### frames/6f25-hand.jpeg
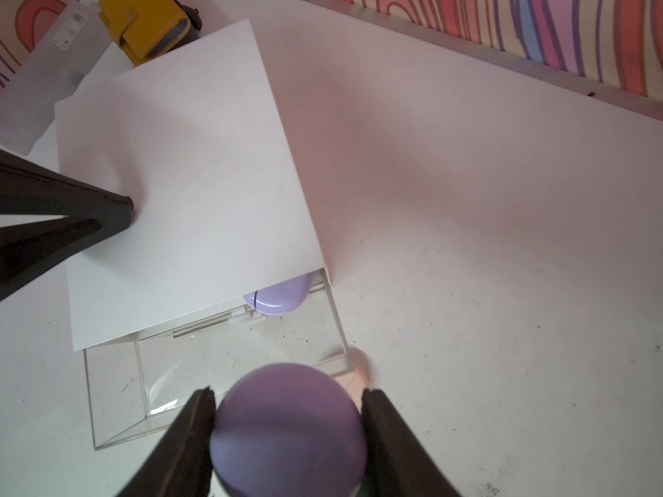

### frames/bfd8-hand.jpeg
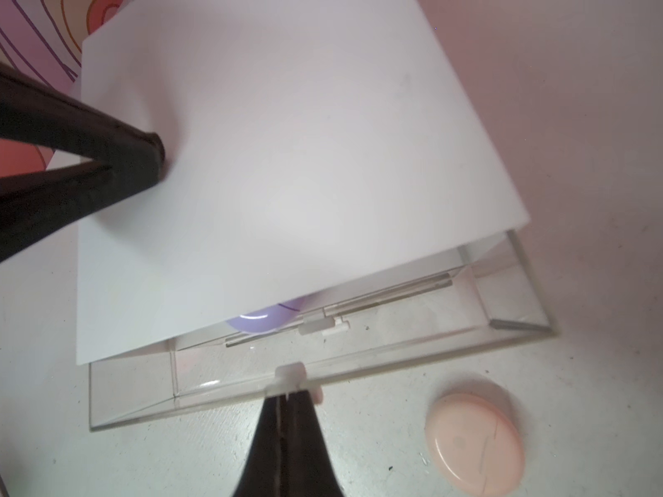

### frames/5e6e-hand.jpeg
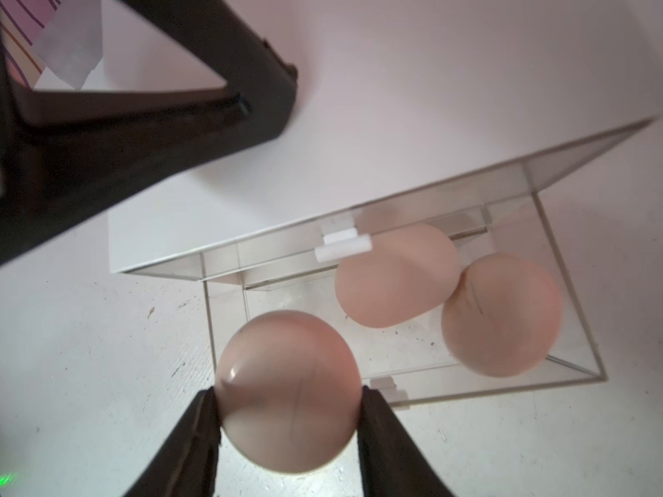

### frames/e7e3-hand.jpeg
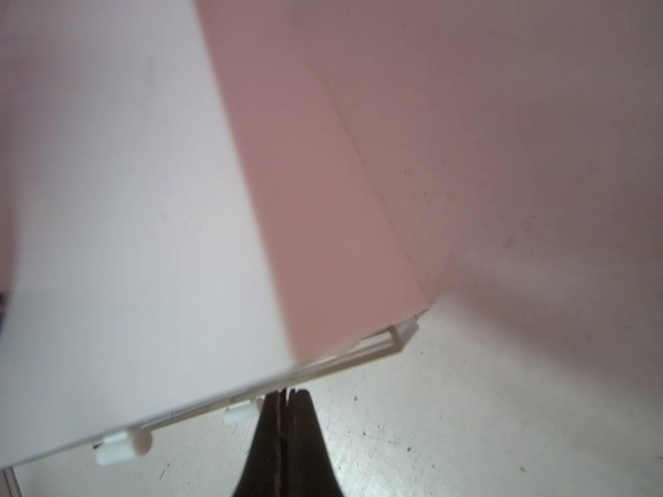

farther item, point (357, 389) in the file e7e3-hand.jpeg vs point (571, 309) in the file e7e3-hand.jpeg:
point (357, 389) in the file e7e3-hand.jpeg
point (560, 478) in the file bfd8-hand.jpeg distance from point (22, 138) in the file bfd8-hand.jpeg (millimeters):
289
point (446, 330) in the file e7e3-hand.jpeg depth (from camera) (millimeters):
154
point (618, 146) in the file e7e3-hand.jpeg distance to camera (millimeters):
139
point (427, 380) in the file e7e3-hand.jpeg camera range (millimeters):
154
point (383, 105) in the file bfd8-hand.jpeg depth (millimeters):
92
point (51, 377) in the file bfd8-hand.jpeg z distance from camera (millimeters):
278
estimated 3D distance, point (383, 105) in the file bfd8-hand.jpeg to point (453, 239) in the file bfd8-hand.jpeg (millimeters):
46
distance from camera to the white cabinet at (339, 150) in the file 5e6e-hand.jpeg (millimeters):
83
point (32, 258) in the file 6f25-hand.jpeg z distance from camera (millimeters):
123
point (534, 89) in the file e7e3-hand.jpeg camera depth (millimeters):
154
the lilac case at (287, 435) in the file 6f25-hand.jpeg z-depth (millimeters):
78
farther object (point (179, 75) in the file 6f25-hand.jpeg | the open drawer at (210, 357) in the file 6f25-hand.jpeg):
open drawer at (210, 357) in the file 6f25-hand.jpeg
